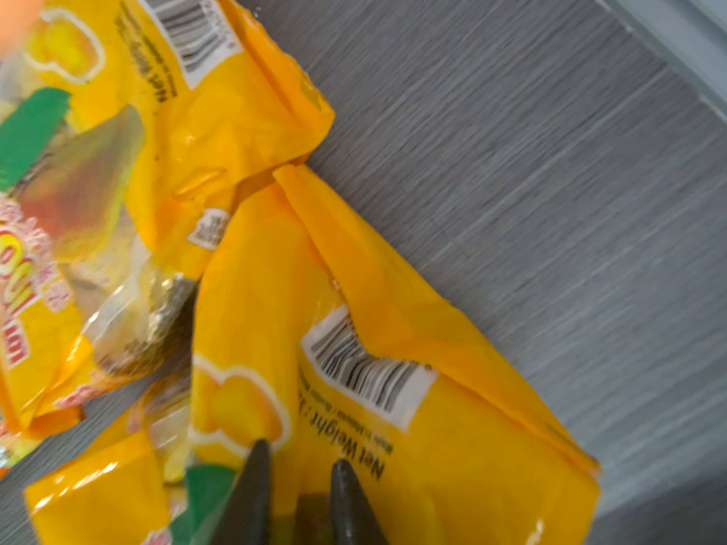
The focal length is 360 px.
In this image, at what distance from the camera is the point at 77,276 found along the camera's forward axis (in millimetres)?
124

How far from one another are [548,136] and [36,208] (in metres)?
0.207

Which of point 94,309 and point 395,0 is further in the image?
point 395,0

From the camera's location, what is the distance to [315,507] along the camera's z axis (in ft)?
0.295

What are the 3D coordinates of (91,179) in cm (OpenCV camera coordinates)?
(-10.3, -3.3, 12.1)

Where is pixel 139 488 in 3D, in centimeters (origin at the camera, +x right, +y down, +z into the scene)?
(-6.8, 6.2, 10.0)

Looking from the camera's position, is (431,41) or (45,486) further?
(431,41)

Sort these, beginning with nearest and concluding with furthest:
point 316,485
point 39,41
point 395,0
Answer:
1. point 316,485
2. point 39,41
3. point 395,0

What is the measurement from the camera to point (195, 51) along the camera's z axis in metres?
0.111

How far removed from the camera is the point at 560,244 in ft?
0.480

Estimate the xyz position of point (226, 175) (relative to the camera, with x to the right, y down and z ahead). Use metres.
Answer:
(-0.044, -0.029, 0.108)

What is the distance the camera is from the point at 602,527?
0.142m

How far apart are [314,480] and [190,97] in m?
0.114

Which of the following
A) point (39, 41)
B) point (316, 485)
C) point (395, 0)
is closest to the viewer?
point (316, 485)

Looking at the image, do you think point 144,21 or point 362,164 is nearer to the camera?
point 144,21

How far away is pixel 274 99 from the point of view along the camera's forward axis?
4.36 inches

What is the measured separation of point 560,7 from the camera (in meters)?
0.150

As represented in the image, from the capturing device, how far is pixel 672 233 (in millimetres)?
142

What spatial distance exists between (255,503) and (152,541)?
0.054 metres

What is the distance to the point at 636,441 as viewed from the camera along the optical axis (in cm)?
14.1

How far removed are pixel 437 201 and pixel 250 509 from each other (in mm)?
121

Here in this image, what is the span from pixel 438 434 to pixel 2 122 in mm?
195

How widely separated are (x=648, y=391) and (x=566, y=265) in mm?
47
